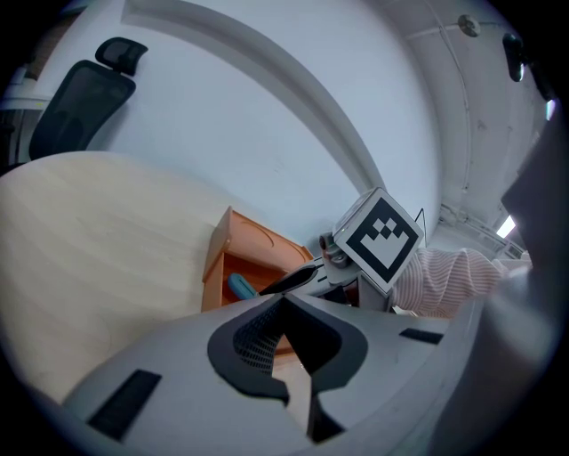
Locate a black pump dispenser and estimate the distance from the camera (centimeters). not visible
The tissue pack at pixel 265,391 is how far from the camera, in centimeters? not in frame
Would you say the box at pixel 234,242 or the surface at 396,251 is farther from the camera? the box at pixel 234,242
Figure out whether the surface at 274,249 or the surface at 236,238 is nearer the camera. the surface at 236,238
how far away is the surface at 278,265 from the camera in this shot
Give it in centimeters. approx. 22.6 centimeters
